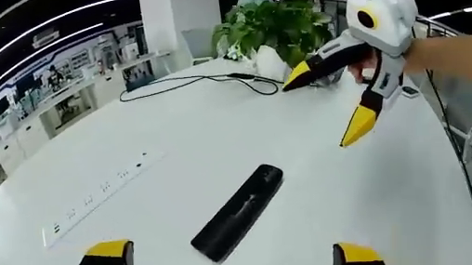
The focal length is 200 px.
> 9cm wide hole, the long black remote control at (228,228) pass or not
Yes
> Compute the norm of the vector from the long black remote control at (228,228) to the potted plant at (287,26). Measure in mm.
524mm
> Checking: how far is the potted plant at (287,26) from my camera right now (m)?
0.465m
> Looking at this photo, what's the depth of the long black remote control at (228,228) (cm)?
20.3cm
